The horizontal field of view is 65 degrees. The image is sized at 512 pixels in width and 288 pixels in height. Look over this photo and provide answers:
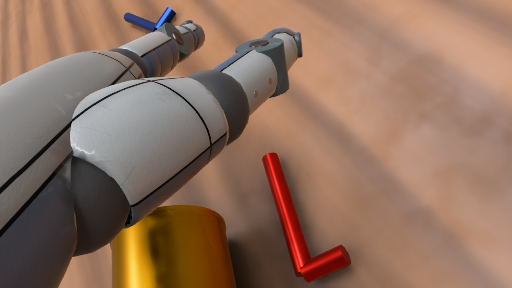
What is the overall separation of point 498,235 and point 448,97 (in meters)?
0.069

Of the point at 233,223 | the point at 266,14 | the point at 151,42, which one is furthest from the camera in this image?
the point at 266,14

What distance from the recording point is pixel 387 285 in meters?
0.176

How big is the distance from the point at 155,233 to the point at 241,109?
0.338 ft

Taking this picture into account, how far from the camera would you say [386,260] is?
18.0 cm

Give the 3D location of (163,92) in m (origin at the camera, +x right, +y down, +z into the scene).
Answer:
(-0.022, -0.012, 0.095)

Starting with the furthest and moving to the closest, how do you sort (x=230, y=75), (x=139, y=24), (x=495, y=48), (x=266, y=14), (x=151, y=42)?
(x=139, y=24)
(x=266, y=14)
(x=495, y=48)
(x=151, y=42)
(x=230, y=75)

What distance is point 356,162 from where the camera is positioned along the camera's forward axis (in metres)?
0.209

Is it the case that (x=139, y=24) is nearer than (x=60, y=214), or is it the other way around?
(x=60, y=214)

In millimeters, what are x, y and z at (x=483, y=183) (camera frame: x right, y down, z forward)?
(96, 17, 171)

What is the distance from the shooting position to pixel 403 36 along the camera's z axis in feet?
0.737

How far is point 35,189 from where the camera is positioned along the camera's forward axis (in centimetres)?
6.6

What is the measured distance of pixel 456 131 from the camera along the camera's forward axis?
186mm

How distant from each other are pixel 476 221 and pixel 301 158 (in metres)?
0.094

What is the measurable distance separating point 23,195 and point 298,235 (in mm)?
153

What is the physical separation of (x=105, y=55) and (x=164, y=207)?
0.101 metres

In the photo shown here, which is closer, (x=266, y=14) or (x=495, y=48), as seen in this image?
(x=495, y=48)

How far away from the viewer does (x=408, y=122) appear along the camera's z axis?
7.94 inches

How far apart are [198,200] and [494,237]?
166mm

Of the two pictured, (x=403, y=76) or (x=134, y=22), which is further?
(x=134, y=22)

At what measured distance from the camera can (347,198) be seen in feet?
0.667

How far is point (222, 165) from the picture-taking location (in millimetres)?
263

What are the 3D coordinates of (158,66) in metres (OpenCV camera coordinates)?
(-0.034, -0.027, 0.141)
